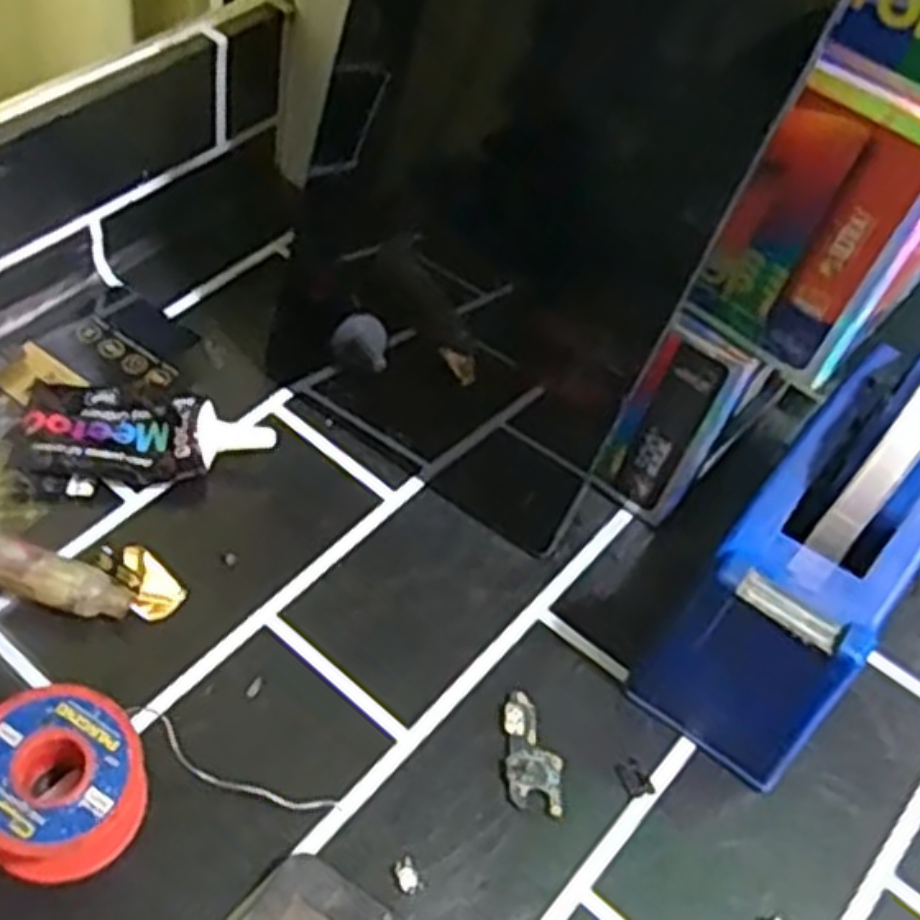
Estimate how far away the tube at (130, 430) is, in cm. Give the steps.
Edges: (17, 425), (275, 447)
True size ≈ 10.4 cm
Size in pixels = √((275 - 17)² + (447 - 425)²) = 259 px
Focal length ≈ 1080 px
Distance = focal length × true size / size in pixels = 1080 × 10.4 / 259 = 43.4 cm
